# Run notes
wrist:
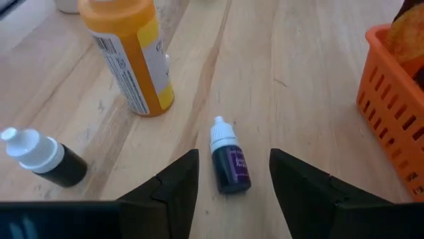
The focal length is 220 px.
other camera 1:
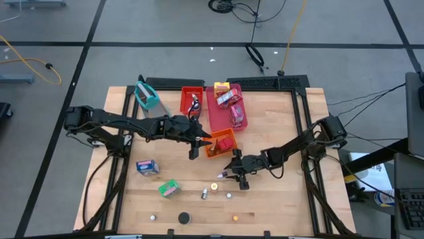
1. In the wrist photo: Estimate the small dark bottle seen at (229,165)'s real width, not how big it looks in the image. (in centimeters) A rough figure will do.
I'd say 2cm.
